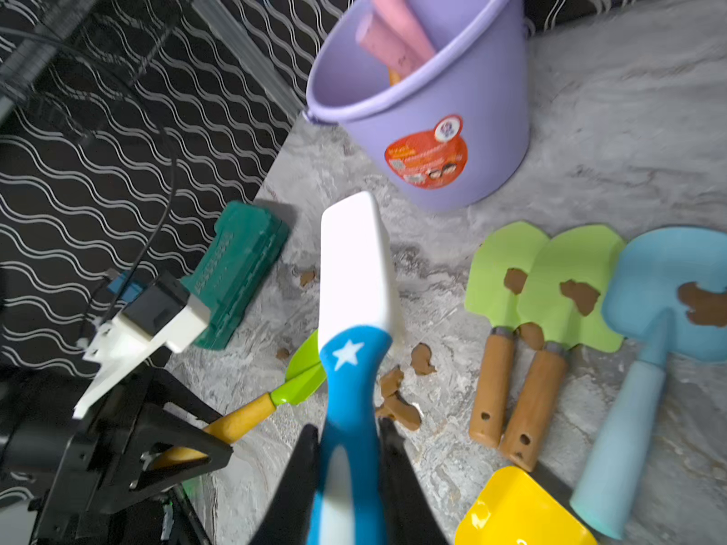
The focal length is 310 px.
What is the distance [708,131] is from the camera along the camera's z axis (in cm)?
26.7

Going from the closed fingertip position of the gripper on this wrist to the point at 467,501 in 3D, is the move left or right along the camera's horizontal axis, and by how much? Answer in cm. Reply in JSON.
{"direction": "right", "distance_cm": 8.3}

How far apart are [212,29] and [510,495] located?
861mm

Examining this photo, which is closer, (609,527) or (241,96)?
(609,527)

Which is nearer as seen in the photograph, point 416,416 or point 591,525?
point 591,525

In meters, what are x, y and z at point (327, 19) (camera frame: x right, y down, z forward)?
(-0.068, -0.443, 0.559)

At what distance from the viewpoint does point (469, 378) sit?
28.7cm

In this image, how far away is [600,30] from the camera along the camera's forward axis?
1.194 feet

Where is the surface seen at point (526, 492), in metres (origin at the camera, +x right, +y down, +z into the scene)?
(0.113, 0.143, 0.221)

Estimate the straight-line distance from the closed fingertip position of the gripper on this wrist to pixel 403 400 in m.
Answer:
0.229

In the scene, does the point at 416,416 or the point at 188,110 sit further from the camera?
the point at 188,110

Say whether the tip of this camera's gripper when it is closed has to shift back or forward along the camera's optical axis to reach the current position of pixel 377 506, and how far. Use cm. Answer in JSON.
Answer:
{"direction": "back", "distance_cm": 2.3}

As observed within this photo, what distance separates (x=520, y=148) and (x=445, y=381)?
238mm

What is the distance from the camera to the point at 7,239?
0.449 meters

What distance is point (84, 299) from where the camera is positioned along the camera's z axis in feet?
1.749

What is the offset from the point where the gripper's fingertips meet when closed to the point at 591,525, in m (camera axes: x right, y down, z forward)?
(0.138, 0.093, 0.099)

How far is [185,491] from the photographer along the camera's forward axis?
0.420 meters

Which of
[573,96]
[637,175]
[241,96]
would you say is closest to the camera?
[637,175]

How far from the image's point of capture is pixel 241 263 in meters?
0.493

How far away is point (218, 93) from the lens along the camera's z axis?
654mm

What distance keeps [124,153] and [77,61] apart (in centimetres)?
14.2

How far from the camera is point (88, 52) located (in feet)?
1.581

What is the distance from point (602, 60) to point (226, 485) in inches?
25.45

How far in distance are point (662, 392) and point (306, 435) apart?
0.850 ft

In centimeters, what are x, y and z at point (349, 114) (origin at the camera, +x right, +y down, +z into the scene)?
(-1.2, -12.0, 24.5)

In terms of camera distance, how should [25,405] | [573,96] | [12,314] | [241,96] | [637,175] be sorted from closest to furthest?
[25,405] → [637,175] → [573,96] → [12,314] → [241,96]

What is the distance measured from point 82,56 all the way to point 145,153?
156mm
